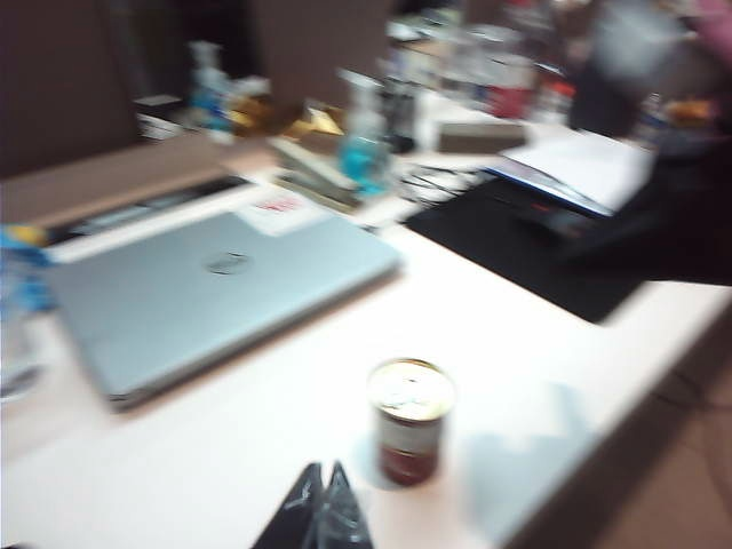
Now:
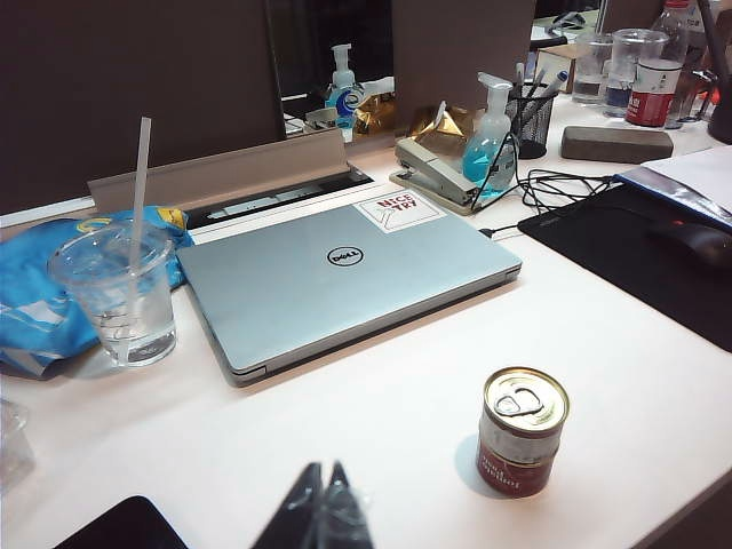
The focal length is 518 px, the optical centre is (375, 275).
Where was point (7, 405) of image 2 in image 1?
out of view
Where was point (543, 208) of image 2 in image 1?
[421, 202]
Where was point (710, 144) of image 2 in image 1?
[566, 134]
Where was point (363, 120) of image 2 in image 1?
[236, 121]
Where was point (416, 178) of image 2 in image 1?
[296, 179]
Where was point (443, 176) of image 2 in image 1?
[322, 175]
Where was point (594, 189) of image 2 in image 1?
[465, 180]
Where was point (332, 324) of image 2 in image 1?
[218, 336]
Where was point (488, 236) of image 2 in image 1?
[371, 232]
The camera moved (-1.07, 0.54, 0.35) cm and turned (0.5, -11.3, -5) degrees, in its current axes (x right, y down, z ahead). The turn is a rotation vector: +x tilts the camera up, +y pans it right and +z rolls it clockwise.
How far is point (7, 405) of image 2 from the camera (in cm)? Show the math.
In image 1: out of view, so can't triangulate
Depth by eye ≈ 37.0 cm
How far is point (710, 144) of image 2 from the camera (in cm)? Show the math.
In image 1: (566, 134)
Lens distortion: small
With the camera's turn undone = (566, 134) rotated by (-0.5, 11.3, 5) degrees = (705, 148)
Disparity in x = 705 − 710 = -5 px, too small to triangulate
Depth by eye ≈ 88.0 cm
